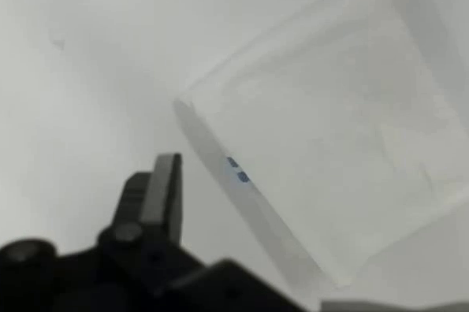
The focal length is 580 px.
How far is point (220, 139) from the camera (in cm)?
38.2
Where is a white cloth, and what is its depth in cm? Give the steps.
Pixel: (329, 117)
Edge pixels: (271, 31), (396, 239)
Span in pixels = √((396 − 271)² + (239 − 31)²) = 243 px
Physical span ≈ 15.6 cm
Depth = focal length × physical span ÷ span in pixels = 580 × 15.6 ÷ 243 = 37.2 cm
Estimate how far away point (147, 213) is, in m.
0.123
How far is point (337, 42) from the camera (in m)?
0.366
